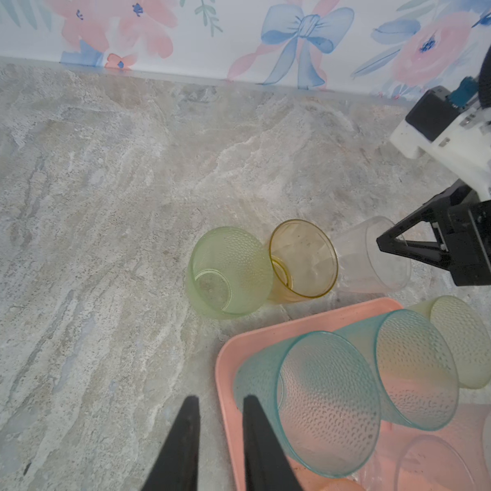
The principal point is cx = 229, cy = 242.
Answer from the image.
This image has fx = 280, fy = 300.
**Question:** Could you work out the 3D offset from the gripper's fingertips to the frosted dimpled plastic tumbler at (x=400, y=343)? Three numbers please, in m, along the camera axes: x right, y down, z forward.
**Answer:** [0.137, 0.015, 0.118]

